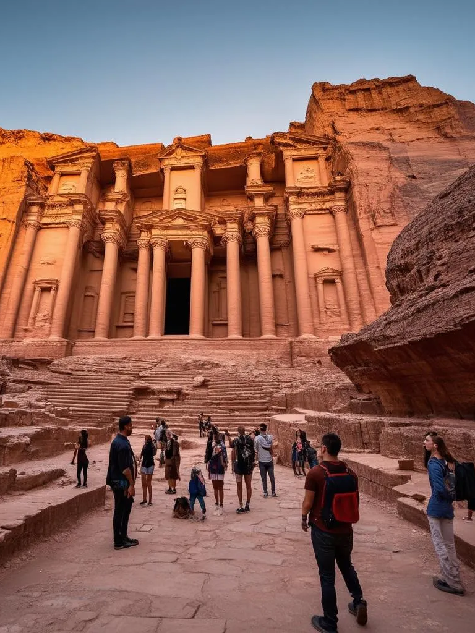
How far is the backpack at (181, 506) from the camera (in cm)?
495.7
